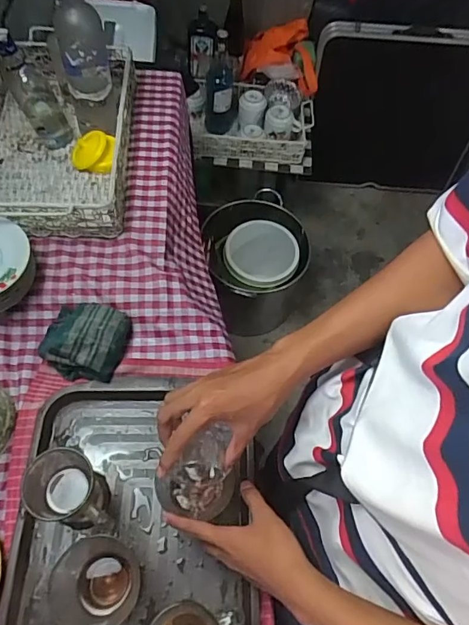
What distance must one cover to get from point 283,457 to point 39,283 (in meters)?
0.48

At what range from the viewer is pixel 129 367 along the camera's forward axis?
2.386 ft

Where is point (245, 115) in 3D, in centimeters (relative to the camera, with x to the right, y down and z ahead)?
(3.3, -58.5, 138.6)

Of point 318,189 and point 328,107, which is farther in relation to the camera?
point 318,189

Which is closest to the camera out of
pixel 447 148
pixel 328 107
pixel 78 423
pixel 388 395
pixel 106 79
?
pixel 388 395

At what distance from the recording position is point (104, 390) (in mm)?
708

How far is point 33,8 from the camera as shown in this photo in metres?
1.06

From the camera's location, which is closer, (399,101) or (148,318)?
(148,318)

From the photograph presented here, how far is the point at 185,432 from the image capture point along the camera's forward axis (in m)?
0.47

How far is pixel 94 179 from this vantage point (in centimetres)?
85.4

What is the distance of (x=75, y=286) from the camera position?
0.76 metres

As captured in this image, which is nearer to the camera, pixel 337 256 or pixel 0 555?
pixel 0 555

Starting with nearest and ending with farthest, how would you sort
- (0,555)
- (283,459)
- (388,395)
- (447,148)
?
(388,395) < (283,459) < (0,555) < (447,148)

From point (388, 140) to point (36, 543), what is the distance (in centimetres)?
170.6

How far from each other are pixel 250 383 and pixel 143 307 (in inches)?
13.41

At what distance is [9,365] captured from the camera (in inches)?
28.54

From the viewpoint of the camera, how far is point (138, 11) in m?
1.31

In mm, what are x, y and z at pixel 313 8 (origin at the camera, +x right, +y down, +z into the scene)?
(258, -999, 1520)

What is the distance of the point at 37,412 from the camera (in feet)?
2.26

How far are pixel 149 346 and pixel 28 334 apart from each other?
0.19 metres

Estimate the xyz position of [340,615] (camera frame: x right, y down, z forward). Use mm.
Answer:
(88, 251, 402)

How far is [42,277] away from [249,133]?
33.38 inches

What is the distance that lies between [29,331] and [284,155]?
93.9cm
